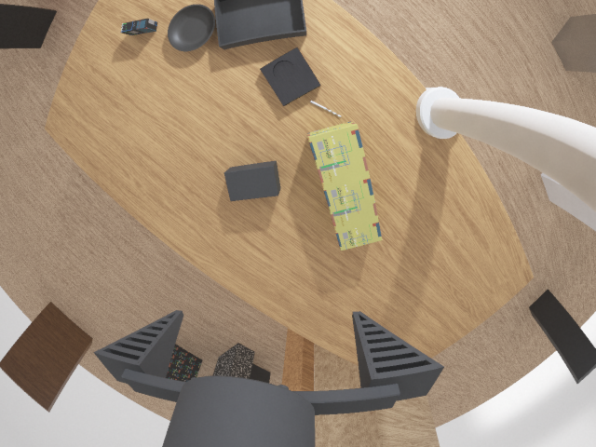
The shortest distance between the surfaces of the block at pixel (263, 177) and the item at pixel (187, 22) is 217 millimeters.
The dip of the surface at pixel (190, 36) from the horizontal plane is 1°.
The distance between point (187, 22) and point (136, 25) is 94 millimeters.
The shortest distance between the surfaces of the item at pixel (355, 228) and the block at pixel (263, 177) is 65 millimeters.
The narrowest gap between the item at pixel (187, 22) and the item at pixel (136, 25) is 36 millimeters.
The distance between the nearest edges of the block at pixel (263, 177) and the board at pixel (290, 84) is 93 millimeters.
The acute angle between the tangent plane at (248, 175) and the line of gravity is 90°.
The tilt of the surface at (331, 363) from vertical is 0°.
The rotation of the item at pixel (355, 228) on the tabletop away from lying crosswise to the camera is 73°.
